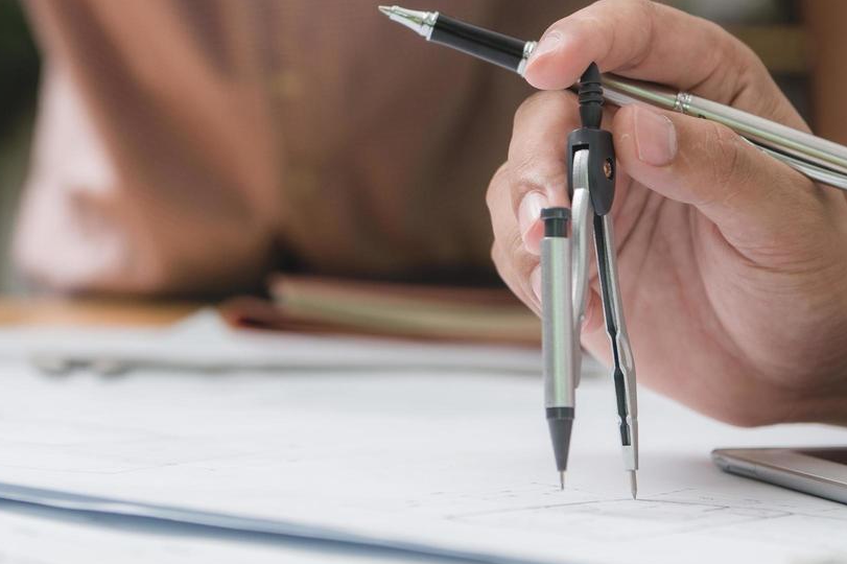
In the comparison between the spot at pixel (x=383, y=170) and the black pen, the closer to the camera is the black pen.
Straight-line distance, the drawing compass at (x=575, y=281) to the black pen at (x=656, y=95): 6.1 cm.
A string stretched from the spot at pixel (x=383, y=170) to the spot at pixel (x=784, y=256) would measure 57.2 cm.
